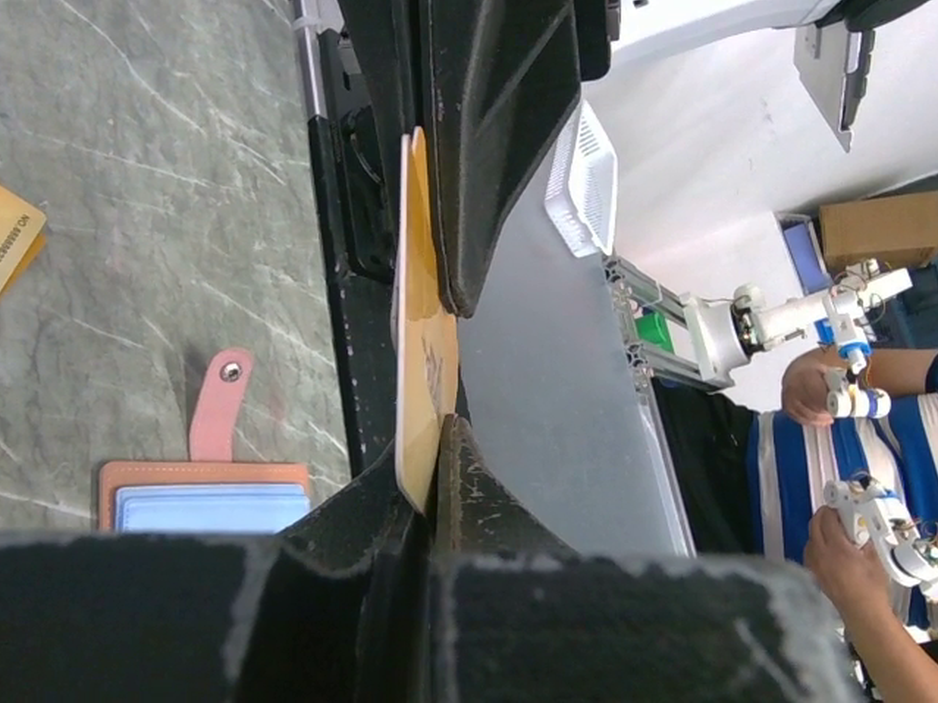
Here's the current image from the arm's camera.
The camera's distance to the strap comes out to 29.6 cm.
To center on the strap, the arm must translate left.
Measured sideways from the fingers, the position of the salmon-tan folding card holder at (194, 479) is 11.6 cm left.
